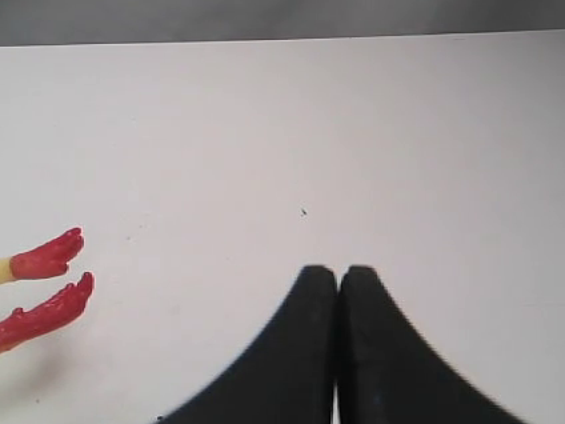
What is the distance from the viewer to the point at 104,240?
0.443 m

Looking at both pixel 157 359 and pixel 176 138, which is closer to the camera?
pixel 157 359

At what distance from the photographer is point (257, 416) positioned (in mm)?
69

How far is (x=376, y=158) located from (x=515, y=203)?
0.111 m

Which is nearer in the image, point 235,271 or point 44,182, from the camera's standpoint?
point 235,271

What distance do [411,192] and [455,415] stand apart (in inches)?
16.01

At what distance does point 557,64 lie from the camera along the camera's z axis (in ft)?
2.042

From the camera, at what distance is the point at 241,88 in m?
0.609

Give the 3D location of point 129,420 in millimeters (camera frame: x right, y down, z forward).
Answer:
(-73, 100, 333)

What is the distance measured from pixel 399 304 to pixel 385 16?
0.606m

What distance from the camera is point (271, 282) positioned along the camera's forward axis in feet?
1.319

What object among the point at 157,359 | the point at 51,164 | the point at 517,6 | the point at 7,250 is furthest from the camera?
the point at 517,6

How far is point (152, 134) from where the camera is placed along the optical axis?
1.803ft

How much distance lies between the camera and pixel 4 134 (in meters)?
0.560

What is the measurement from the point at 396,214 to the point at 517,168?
0.110m

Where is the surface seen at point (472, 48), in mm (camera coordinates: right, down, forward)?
(197, -169, 662)

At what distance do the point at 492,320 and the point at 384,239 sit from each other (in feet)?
0.296

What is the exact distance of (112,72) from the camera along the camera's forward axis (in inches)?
25.59

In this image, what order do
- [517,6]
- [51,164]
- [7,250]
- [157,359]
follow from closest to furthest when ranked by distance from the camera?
1. [157,359]
2. [7,250]
3. [51,164]
4. [517,6]

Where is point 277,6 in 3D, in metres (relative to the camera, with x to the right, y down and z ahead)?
(-0.007, -0.285, 0.895)

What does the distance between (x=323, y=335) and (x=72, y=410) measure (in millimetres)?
282

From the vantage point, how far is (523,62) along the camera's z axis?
0.631 metres
